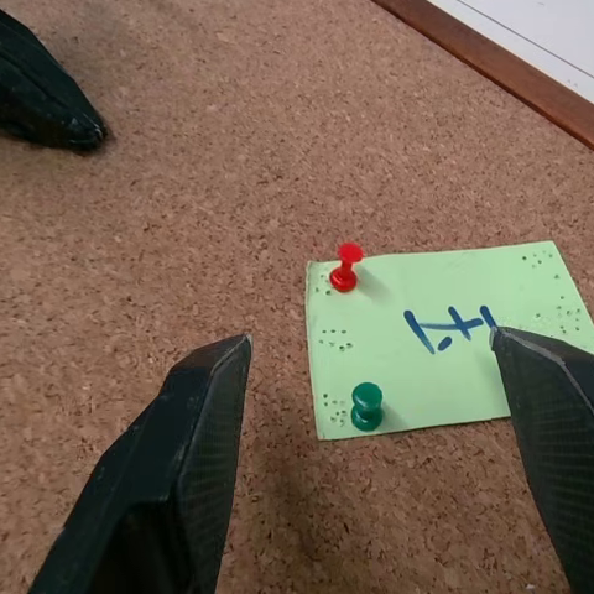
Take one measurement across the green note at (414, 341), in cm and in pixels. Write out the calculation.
Physical size ≈ 7.7 cm
Edges: (309, 352), (591, 323)
Size in pixels = √((591 − 309)² + (352 − 323)²) = 283 px
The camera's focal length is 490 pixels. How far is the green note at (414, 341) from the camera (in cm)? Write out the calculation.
Depth = focal length × physical size ÷ size in pixels = 490 × 7.7 ÷ 283 = 13.3 cm
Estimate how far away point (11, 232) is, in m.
0.14
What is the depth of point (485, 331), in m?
0.13
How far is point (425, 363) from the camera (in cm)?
12.5
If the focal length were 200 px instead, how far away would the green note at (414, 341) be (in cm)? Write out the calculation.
Depth = focal length × physical size ÷ size in pixels = 200 × 7.7 ÷ 283 = 5.4 cm
